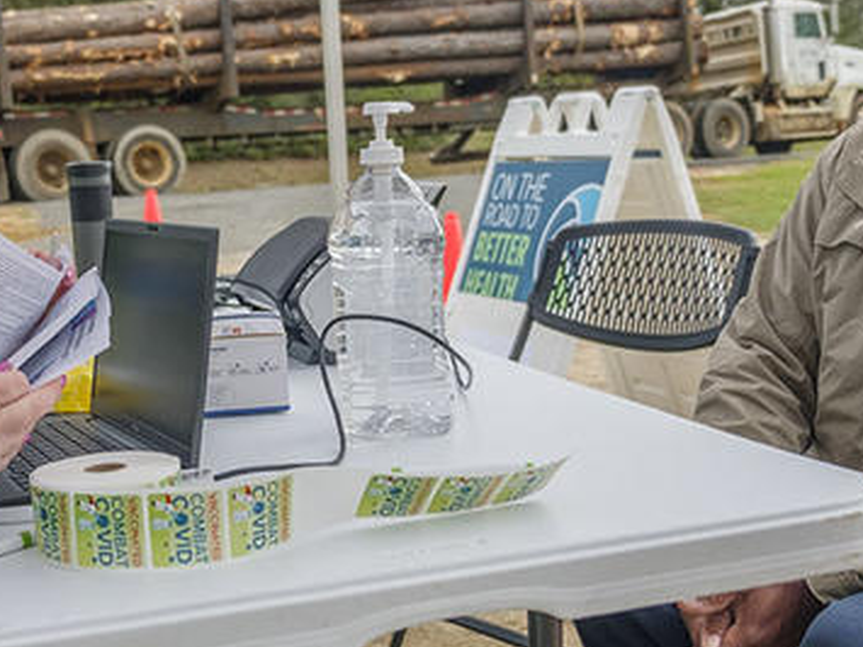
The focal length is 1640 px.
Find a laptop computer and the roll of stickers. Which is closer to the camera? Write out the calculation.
Laptop computer: pixel (132, 361), depth ≈ 129.3 cm
Roll of stickers: pixel (237, 509), depth ≈ 97.7 cm
Compare the depths: 97.7 < 129.3
Closer to the camera: roll of stickers
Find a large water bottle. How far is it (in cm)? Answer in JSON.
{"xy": [390, 288], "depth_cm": 147.7}
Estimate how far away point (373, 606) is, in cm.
94.3
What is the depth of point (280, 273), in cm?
161.0
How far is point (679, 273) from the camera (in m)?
1.877
